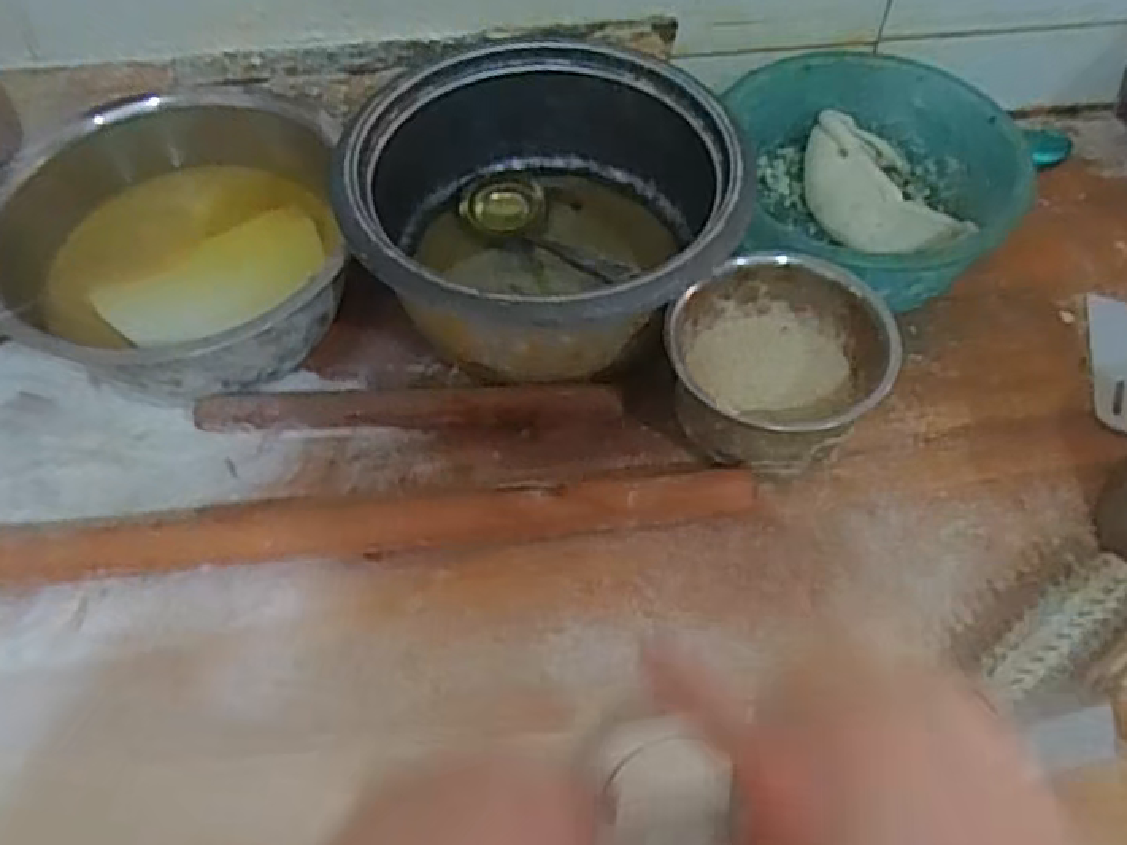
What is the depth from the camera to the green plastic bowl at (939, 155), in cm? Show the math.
Edges: (756, 180), (1035, 180)
Actual size across the line of sight ≈ 20.7 cm
Size in the image = 1035 - 756 = 279 px
Focal length ≈ 960 px
Depth = focal length × actual size / size in the image = 960 × 20.7 / 279 = 71.2 cm
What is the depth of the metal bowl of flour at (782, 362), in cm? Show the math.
Edges: (664, 349), (903, 349)
Actual size across the line of sight ≈ 15.3 cm
Size in the image = 903 - 664 = 239 px
Depth = focal length × actual size / size in the image = 960 × 15.3 / 239 = 61.5 cm
